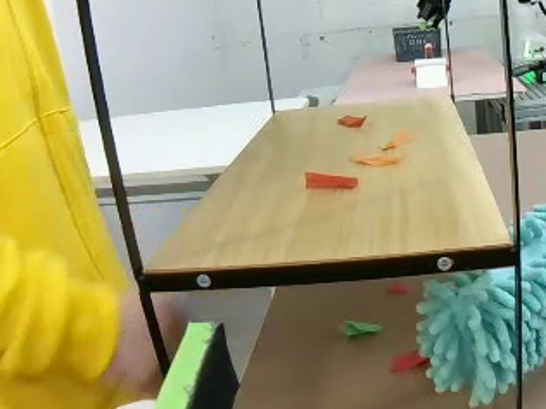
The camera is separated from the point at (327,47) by 352 centimetres.
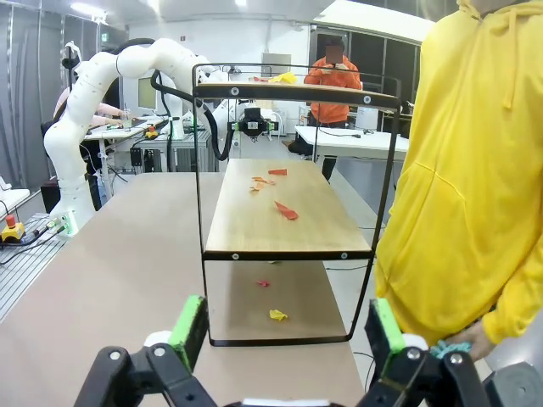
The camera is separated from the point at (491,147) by 40 centimetres.
